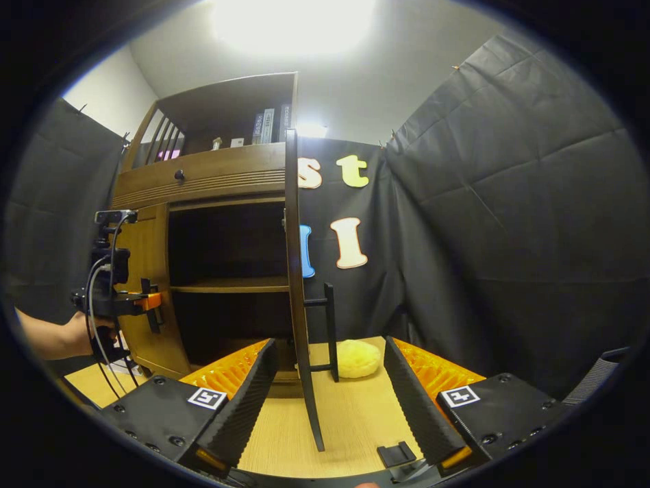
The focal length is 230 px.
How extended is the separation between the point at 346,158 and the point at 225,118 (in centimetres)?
82.4

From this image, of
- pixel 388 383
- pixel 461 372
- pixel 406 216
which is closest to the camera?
pixel 461 372

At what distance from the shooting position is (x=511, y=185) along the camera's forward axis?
0.444 meters

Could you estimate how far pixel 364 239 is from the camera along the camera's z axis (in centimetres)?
122.1

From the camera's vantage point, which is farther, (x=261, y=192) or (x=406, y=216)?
(x=406, y=216)

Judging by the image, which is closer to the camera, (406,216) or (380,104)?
(406,216)

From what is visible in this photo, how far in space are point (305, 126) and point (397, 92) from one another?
921 millimetres

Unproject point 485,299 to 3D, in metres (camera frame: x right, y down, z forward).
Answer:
(0.532, 0.204, 0.570)

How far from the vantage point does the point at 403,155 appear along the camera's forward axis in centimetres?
110.1

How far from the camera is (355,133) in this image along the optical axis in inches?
59.99

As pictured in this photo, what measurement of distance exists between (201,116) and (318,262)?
3.270ft

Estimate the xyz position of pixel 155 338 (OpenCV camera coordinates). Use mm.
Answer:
(-436, 268, 388)

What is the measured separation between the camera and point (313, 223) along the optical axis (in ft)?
3.915

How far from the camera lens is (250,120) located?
29.72 inches

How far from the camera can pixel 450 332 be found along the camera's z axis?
0.728 meters

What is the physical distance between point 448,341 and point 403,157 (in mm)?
1072

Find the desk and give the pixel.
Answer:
[349, 422]

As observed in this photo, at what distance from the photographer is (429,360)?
9.7cm
